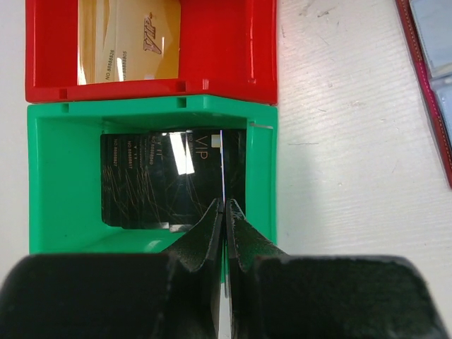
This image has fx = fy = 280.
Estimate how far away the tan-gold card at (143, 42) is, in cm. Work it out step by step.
Actual span ≈ 8.4 cm
Endpoints: (78, 42), (179, 42)
Span in pixels = 179 - 78 = 101 px
Distance from the camera = focal length · actual span / span in pixels = 280 · 8.4 / 101 = 23.3 cm
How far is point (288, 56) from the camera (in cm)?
23.3
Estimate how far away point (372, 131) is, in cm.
21.9
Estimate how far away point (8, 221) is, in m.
0.307
